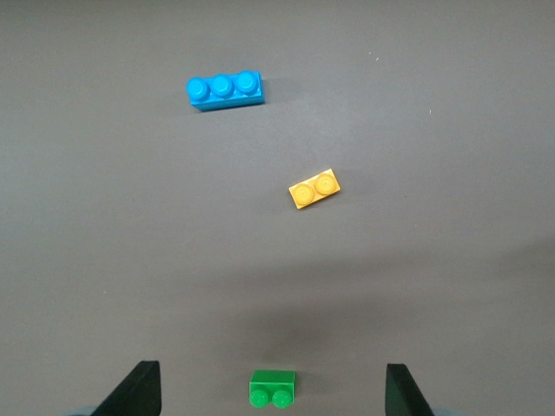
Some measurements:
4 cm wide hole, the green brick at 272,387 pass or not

no

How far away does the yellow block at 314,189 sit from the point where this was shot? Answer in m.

0.502 m

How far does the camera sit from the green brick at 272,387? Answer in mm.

528 mm

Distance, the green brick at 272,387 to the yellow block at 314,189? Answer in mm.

279 mm

